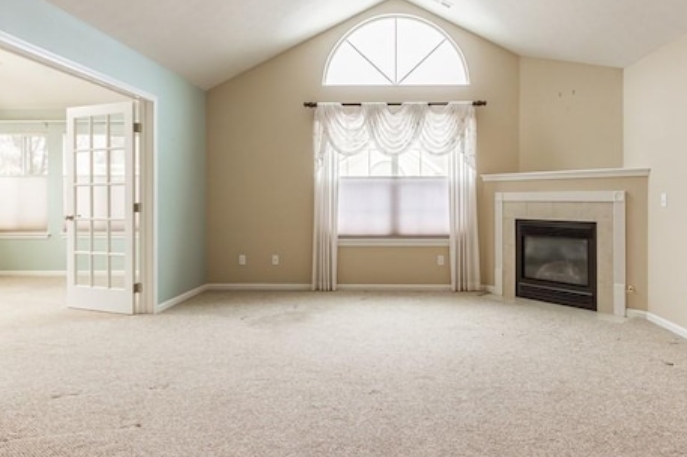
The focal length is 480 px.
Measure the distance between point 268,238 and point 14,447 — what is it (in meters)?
3.79

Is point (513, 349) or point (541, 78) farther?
point (541, 78)

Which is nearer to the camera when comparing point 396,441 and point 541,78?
point 396,441

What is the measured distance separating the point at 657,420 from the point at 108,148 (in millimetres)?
5026

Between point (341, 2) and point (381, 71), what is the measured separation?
1.00 metres

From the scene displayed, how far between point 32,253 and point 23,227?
416mm

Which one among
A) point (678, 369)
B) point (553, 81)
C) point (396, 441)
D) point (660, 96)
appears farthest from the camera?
point (553, 81)

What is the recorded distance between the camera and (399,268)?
591 cm

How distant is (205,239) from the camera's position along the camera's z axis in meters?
6.08

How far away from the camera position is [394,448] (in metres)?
2.23

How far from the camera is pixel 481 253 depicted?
574cm

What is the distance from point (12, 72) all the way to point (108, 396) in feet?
19.5

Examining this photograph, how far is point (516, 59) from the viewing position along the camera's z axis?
5.60m

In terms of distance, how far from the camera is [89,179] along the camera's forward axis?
514 cm

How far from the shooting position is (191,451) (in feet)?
7.47

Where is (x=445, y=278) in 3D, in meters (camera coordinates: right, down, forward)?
(1.25, 0.60, 5.84)

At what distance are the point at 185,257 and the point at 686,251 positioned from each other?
16.2 ft

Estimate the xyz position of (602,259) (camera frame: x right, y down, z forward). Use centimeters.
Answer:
(257, 31, 464)

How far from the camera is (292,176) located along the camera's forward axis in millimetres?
5948

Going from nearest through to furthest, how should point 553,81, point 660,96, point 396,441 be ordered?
point 396,441 → point 660,96 → point 553,81

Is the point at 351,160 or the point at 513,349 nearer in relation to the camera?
the point at 513,349

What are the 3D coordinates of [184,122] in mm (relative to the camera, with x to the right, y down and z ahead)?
(-1764, -1194, 5502)

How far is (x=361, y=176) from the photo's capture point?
595 cm
